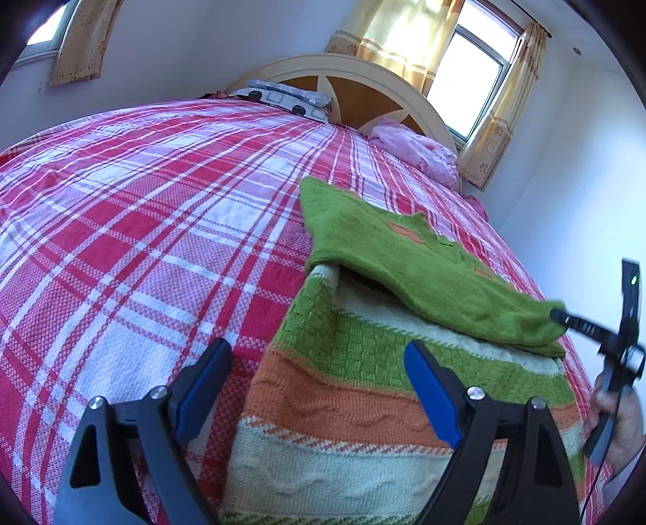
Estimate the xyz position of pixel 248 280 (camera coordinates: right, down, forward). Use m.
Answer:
(-0.042, 0.001, 0.151)

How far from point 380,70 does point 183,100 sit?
125.8 cm

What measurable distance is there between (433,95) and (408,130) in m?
0.51

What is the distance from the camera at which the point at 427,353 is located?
9.7cm

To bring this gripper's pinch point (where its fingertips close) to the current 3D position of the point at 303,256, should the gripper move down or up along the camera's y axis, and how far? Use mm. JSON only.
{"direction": "up", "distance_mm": 51}

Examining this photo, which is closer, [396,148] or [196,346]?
[196,346]

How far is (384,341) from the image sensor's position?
143mm

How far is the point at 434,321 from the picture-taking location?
0.17m

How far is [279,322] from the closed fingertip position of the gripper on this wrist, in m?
0.02

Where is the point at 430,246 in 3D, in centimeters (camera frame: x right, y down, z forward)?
(15.5, -4.2, 30.9)

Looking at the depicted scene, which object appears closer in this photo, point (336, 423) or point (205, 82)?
point (336, 423)

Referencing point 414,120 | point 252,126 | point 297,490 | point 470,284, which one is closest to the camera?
point 297,490

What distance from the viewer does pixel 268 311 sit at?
139 millimetres

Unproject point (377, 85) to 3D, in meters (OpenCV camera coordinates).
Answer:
(0.400, -1.253, 1.222)

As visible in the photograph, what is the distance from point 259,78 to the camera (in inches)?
48.82

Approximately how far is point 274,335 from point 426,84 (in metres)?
1.92

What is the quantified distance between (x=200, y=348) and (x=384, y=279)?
11.7 centimetres

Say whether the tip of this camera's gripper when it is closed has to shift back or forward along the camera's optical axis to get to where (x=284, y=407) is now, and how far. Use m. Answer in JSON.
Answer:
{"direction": "back", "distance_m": 0.038}

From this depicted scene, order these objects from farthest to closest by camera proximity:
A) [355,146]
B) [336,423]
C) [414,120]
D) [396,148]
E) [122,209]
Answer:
[414,120] → [396,148] → [355,146] → [122,209] → [336,423]

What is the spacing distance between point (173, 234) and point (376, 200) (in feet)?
1.03

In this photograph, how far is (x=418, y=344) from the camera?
10.4cm

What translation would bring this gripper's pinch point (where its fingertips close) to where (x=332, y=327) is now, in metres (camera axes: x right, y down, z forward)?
(0.009, -0.008, 0.006)

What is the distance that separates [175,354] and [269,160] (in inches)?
12.43

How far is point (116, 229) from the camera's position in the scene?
5.20 inches

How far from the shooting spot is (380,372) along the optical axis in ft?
0.41

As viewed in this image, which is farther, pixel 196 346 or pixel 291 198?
pixel 291 198

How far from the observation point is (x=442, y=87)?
1.25 metres
